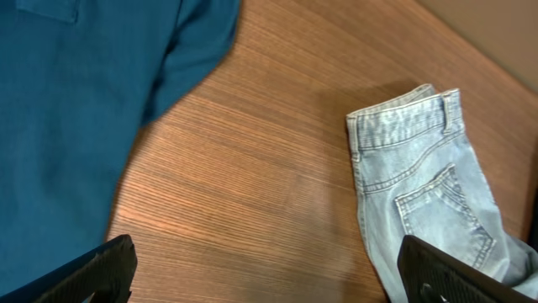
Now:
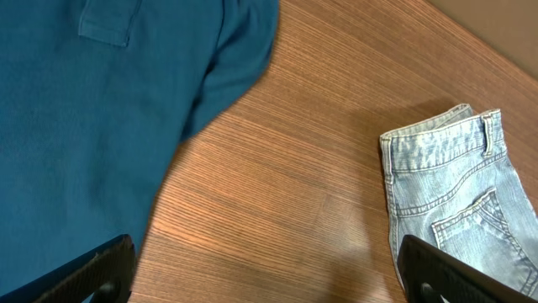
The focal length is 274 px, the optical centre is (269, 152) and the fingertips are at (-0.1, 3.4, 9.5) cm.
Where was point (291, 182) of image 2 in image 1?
[260, 164]
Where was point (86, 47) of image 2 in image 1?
[27, 23]
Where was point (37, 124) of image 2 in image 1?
out of view
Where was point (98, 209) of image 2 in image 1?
[54, 199]
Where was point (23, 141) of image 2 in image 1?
out of view
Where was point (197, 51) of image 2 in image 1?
[156, 29]
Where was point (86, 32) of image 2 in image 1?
[26, 5]
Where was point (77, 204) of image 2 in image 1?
[29, 194]
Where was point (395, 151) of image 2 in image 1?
[360, 129]
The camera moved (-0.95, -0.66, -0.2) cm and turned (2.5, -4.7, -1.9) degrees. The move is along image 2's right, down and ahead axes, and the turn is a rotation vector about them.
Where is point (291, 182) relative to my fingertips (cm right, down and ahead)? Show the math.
Same point in image 1: (260, 164)
Lens distortion: small
With the camera's turn undone = (260, 164) rotated by (-2.5, 4.7, 1.9) degrees = (282, 176)
Disparity in x = 282 - 291 = -9 px, too small to triangulate
Depth ≈ 29.6 cm
Right of the camera = (x - centre x) · depth / focal length = (291 - 269) · 29.6 / 274 = 2.4 cm
Down from the camera = (y - centre y) · depth / focal length = (182 - 152) · 29.6 / 274 = 3.2 cm
Offset = (right, down, depth) - fingertips = (2.4, 3.2, 29.6) - (-0.1, 3.4, 9.5) = (2.5, -0.2, 20.1) cm
Between the fingers? no
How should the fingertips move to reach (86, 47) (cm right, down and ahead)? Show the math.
Same point in image 1: (27, 23)
Lens distortion: small
With the camera's turn undone = (27, 23) rotated by (-2.5, 4.7, 1.9) degrees = (72, 38)
Disparity in x = 72 - 86 = -14 px
Pixels from centre = 72 - 269 = -197 px
Depth = (focal length · move right - pixels from centre · move ahead) / disparity = (274 · (-0.95) - (-197) · (-0.2)) / (-14) = (-260.3 - 39.4) / (-14) = -299.7 / (-14) = 21.4 cm
Right of the camera ≈ -14.6 cm
Down from the camera ≈ -8.3 cm
Offset = (right, down, depth) - fingertips = (-14.6, -8.3, 21.4) - (-0.1, 3.4, 9.5) = (-14.5, -11.7, 11.9) cm
Between the fingers? no
